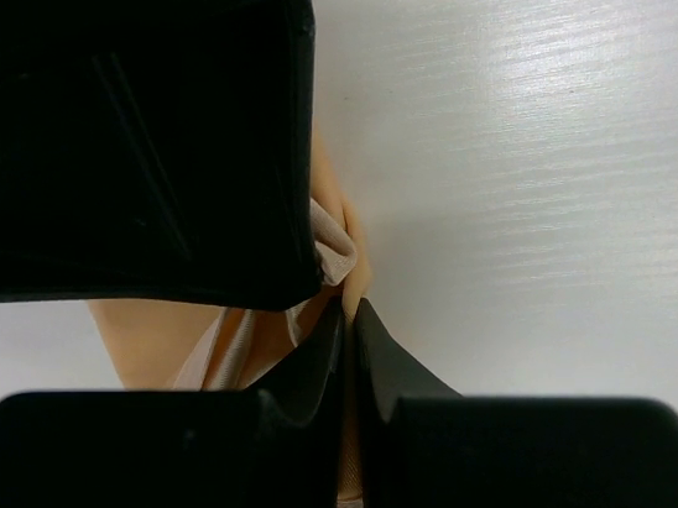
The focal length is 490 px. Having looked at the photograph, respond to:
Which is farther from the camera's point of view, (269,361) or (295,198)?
(269,361)

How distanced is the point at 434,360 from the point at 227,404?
0.133m

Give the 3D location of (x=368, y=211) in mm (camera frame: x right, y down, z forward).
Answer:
(9, -13, 148)

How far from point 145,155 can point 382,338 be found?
6.6cm

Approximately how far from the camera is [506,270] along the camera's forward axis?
0.479 ft

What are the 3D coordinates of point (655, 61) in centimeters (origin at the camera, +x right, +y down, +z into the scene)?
(8.2, -5.0, 12.1)

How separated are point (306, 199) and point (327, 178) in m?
0.049

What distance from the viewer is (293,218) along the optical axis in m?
0.097

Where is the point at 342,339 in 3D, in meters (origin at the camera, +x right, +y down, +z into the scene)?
(0.001, 0.021, 0.121)

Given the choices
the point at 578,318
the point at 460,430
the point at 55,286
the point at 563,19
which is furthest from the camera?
the point at 578,318

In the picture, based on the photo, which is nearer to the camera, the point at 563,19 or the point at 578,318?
the point at 563,19

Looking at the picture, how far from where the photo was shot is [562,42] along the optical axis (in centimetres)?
12.4

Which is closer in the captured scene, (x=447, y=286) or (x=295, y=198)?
(x=295, y=198)

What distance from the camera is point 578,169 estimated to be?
13.3 centimetres

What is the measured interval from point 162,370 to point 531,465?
138mm

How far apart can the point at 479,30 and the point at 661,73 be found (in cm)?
4.8

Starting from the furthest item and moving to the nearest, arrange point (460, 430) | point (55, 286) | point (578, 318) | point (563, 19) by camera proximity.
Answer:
point (578, 318) → point (563, 19) → point (55, 286) → point (460, 430)

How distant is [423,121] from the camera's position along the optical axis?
0.137m

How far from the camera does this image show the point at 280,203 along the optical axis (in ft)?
0.303

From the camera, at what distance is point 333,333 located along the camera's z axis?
0.115 m

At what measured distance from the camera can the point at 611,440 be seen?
3.2 cm

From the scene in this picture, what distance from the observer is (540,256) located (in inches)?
5.62

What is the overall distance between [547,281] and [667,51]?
69 millimetres
